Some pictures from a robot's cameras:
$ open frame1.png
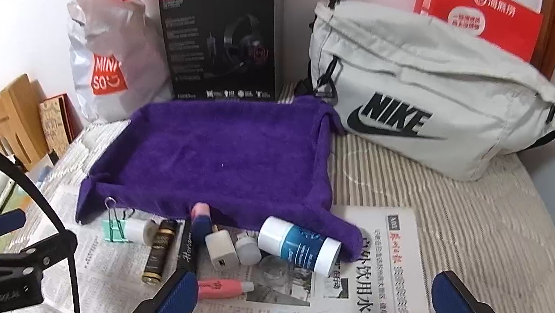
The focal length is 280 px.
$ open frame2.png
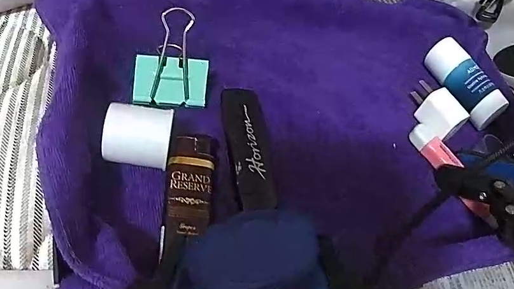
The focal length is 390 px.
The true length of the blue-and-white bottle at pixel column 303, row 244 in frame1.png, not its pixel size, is 7.9 cm.
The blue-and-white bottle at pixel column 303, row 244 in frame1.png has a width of 3.4 cm.
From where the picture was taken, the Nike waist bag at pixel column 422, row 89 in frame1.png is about 32.0 cm away.
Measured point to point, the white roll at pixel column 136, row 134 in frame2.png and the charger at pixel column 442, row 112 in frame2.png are 19.7 cm apart.
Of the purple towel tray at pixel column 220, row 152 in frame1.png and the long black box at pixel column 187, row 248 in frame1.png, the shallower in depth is the long black box.
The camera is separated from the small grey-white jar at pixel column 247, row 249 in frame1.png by 25.6 cm.
